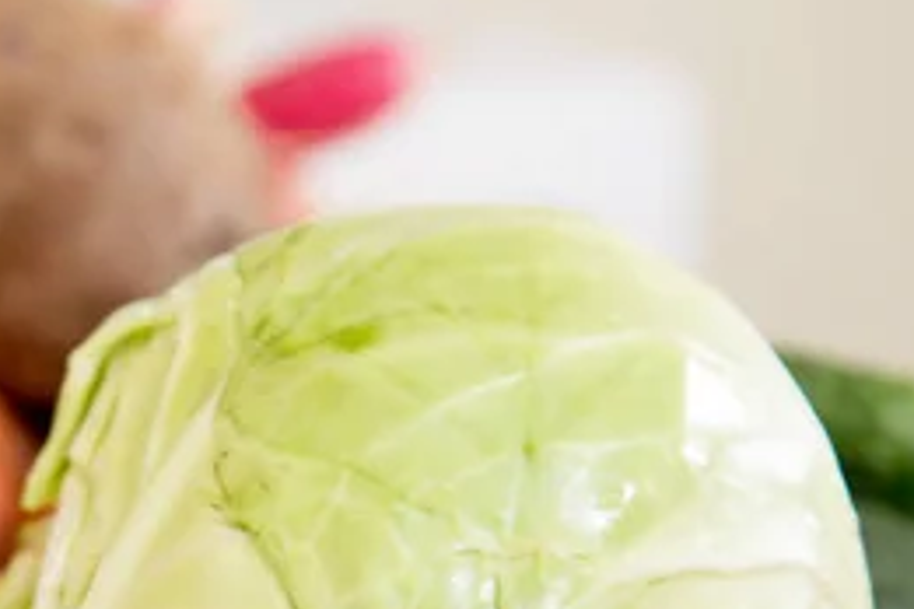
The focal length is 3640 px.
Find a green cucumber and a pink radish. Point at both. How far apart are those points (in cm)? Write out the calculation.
Green cucumber: at (912, 446), depth ~ 80.4 cm
Pink radish: at (330, 89), depth ~ 104.0 cm
Gap across the image ~ 15.6 cm
Depth gap = 104.0 - 80.4 = 23.6 cm
Total distance = sqrt(gap across the image**2 + depth gap**2) = sqrt(15.6**2 + 23.6**2) = 28.3 cm
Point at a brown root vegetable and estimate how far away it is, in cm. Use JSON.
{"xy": [29, 166], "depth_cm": 92.2}
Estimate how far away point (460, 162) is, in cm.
135.2
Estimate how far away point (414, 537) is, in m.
0.650
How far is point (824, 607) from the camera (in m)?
0.666
